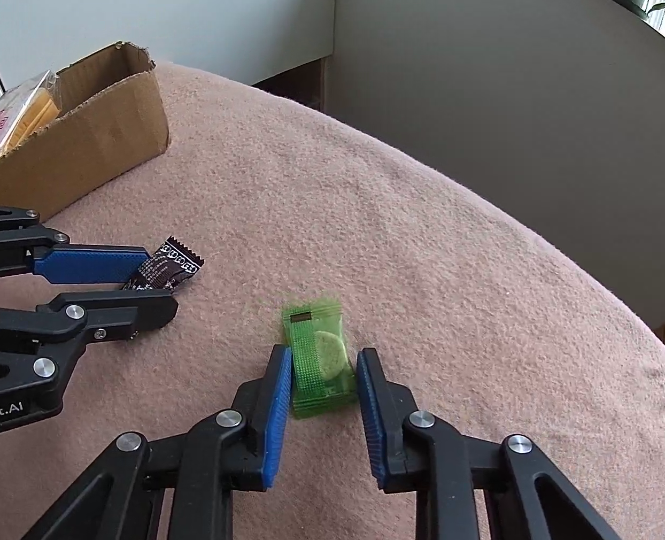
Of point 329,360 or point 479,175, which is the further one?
point 479,175

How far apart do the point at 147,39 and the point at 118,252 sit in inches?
15.63

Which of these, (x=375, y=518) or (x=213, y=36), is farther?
(x=213, y=36)

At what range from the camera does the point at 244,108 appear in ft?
0.75

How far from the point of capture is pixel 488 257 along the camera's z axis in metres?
0.16

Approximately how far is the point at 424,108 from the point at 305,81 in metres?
0.29

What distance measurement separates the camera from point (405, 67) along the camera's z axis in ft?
1.80

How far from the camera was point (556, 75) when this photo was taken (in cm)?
37.0

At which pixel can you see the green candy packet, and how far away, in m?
(321,361), 0.120 m

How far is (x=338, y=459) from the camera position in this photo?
105mm

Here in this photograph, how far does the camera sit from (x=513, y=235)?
6.55 inches

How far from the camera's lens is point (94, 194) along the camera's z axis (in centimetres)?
17.4

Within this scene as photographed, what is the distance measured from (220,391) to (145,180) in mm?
142

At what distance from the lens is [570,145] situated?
0.43 metres

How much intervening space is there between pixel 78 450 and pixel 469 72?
0.68 m

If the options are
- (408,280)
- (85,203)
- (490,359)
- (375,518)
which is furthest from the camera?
(85,203)

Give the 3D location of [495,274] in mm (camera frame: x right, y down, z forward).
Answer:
(82, 2, 152)

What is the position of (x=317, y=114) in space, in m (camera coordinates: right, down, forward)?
(-0.010, -0.114, 0.224)
